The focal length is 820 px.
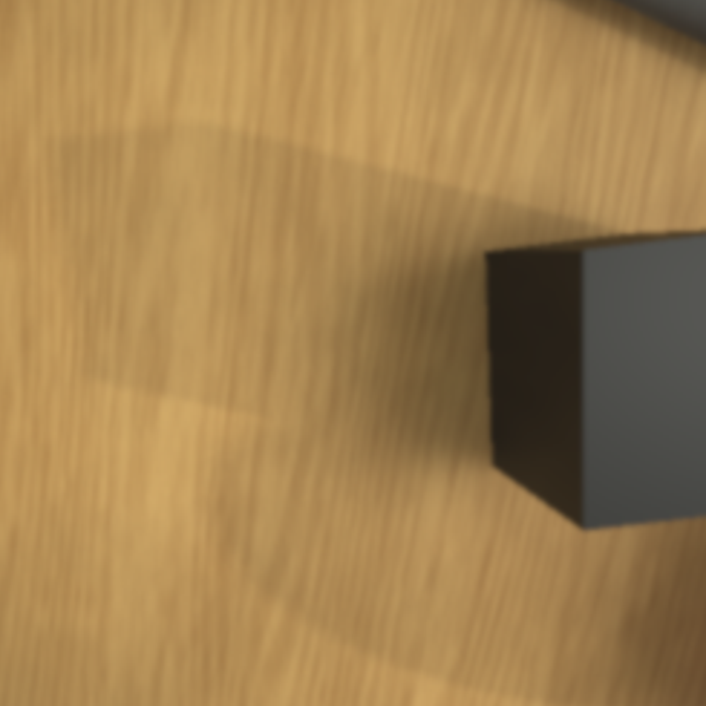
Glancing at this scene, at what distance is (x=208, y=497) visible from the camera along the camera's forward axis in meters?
0.161

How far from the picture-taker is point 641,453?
0.133 meters

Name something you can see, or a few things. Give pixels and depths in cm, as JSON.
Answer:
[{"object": "block", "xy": [632, 373], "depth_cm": 13.1}]

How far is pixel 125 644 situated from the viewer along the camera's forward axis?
161 mm

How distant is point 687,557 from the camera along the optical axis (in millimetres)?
183

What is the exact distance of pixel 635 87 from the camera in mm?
168

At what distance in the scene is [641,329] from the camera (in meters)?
0.130

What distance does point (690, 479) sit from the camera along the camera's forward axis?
0.443 feet

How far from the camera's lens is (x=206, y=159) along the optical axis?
0.505 ft
